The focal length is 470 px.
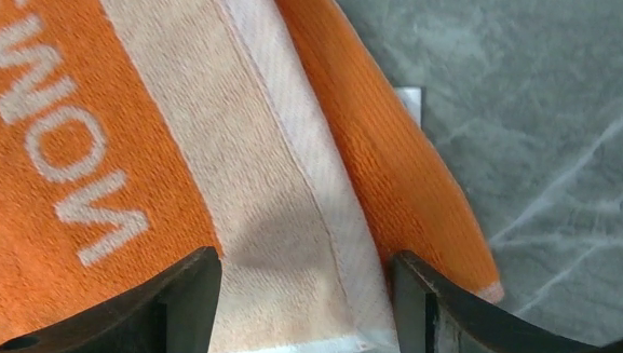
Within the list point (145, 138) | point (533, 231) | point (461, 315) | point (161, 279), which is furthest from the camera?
point (145, 138)

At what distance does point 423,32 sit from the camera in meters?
0.146

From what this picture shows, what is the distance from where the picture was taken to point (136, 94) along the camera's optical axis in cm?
15.6

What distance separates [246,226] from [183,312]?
0.176 ft

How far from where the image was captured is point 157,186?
0.159 m

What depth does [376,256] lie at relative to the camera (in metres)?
0.145

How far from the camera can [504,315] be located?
8.6cm

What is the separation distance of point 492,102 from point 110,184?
0.413ft

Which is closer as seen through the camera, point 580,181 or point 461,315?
point 461,315

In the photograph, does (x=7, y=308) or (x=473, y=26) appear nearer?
(x=473, y=26)

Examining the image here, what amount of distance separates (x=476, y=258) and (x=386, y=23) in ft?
0.259

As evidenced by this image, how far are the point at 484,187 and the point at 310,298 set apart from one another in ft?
0.224

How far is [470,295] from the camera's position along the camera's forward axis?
0.097m

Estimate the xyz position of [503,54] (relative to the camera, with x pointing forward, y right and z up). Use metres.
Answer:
(0.136, 0.056, 0.035)

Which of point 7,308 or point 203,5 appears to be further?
point 7,308

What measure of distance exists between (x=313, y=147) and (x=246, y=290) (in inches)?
2.33

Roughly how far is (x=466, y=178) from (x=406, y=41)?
4.7cm

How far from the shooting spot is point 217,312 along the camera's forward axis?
172mm

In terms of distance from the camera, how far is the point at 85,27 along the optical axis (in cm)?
15.5

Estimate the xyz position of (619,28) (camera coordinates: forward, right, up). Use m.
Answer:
(0.123, 0.081, 0.039)

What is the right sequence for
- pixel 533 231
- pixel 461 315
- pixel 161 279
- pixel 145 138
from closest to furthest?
pixel 461 315, pixel 161 279, pixel 533 231, pixel 145 138

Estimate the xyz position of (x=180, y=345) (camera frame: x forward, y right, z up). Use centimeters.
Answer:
(10.5, -3.0, -3.9)

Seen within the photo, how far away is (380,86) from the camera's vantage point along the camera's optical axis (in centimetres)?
14.4
